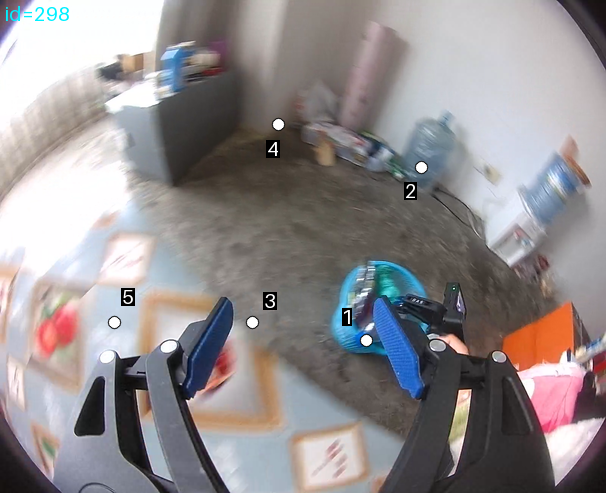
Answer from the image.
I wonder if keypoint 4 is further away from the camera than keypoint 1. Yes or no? Yes
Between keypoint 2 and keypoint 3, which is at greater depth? keypoint 2
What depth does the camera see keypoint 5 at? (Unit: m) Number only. 0.169
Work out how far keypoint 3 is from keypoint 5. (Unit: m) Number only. 0.521
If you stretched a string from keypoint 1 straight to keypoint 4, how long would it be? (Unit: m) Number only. 1.227
